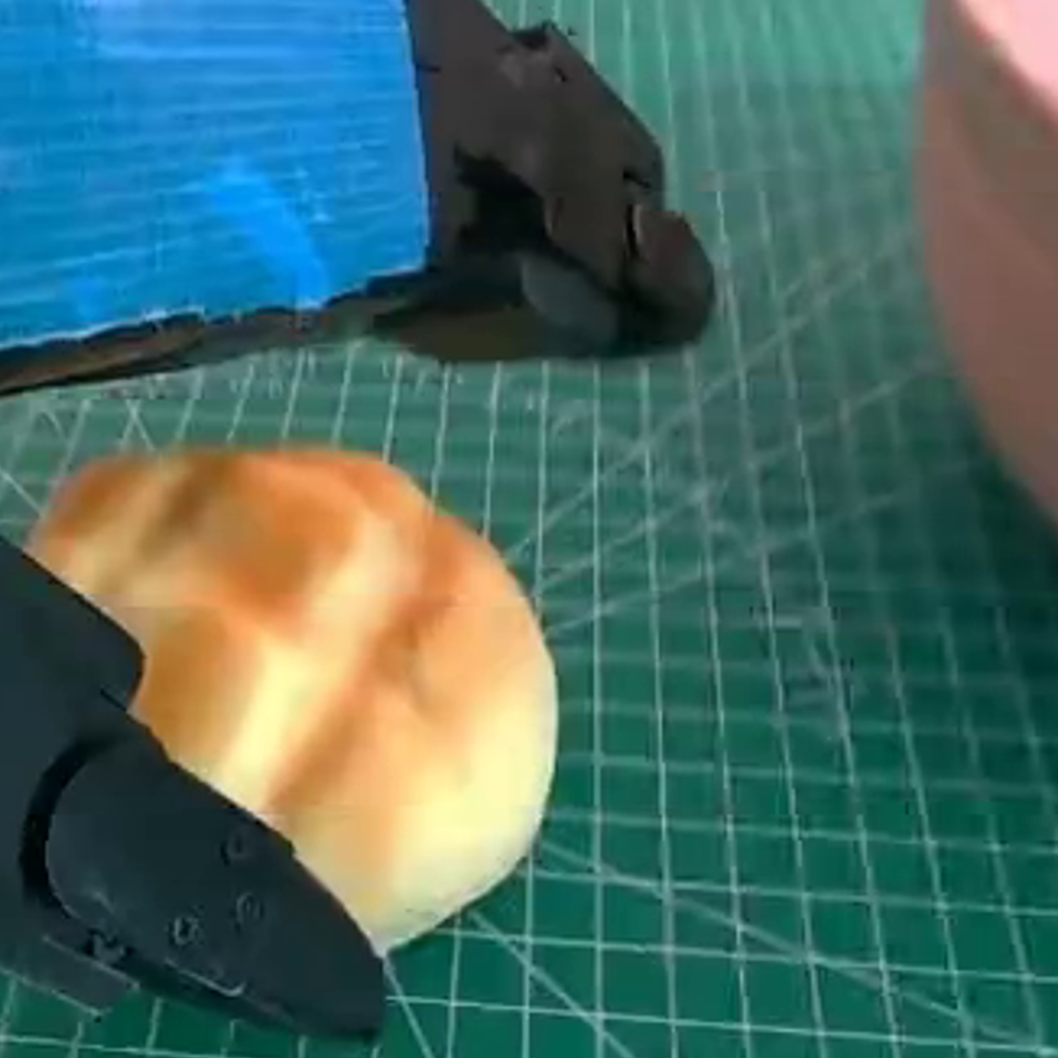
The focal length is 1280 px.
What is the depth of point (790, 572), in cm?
21.7
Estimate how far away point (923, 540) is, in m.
0.222
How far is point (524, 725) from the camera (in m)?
0.159
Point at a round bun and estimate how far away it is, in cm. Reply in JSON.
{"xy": [316, 673], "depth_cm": 14.7}
